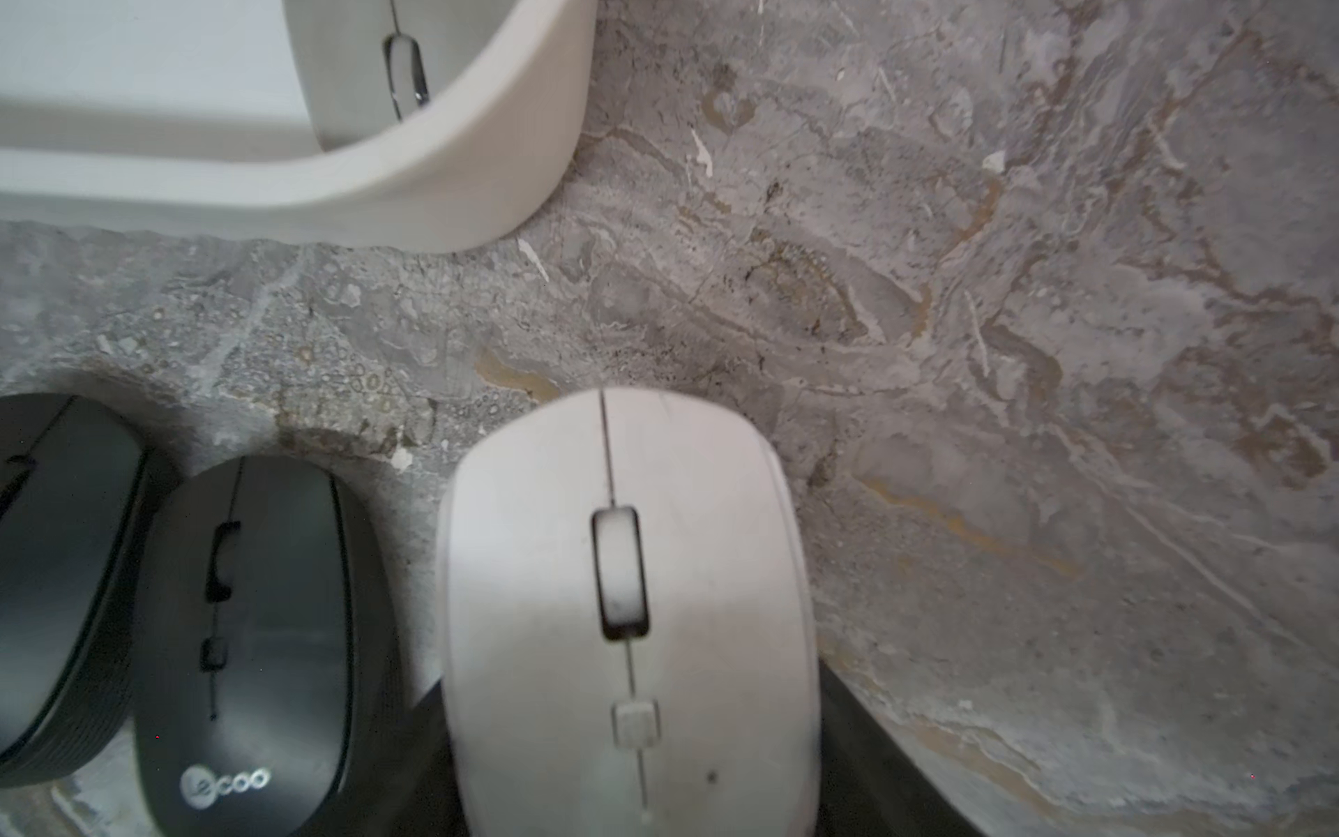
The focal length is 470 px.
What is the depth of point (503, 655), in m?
0.07
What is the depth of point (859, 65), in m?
0.13
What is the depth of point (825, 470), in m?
0.13
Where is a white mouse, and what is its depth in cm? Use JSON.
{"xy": [583, 600], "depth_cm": 7.0}
